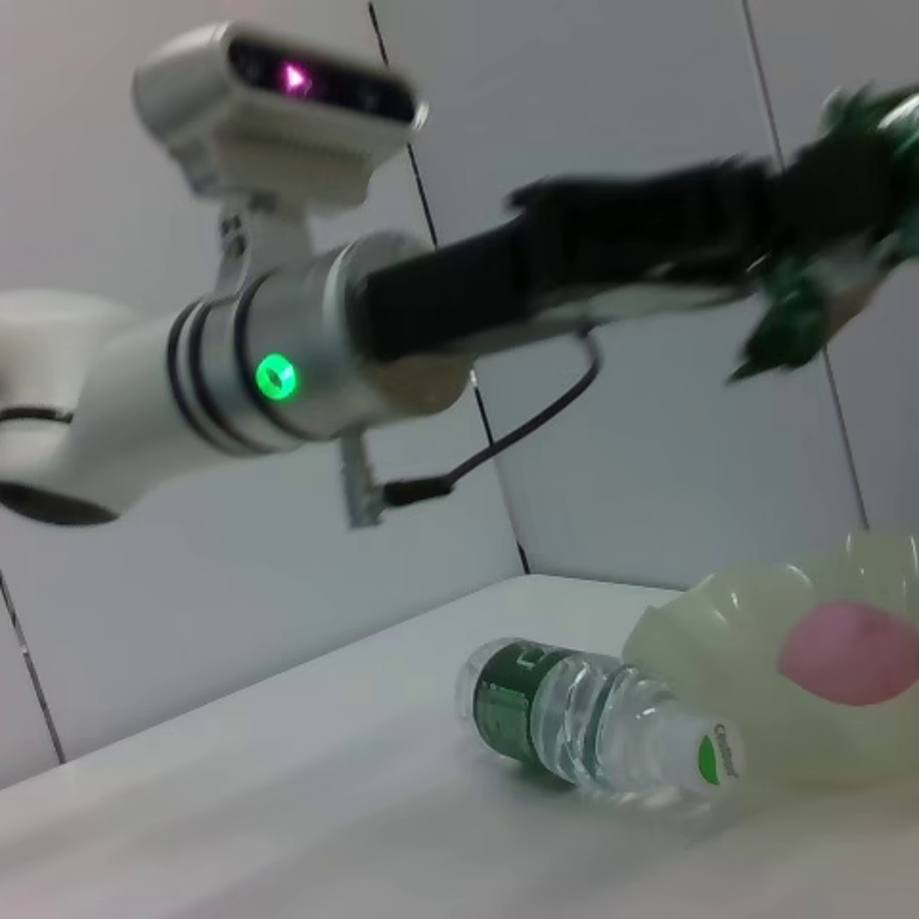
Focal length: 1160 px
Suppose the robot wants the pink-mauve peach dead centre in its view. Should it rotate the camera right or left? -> right
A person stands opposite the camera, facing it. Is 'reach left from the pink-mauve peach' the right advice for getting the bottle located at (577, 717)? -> no
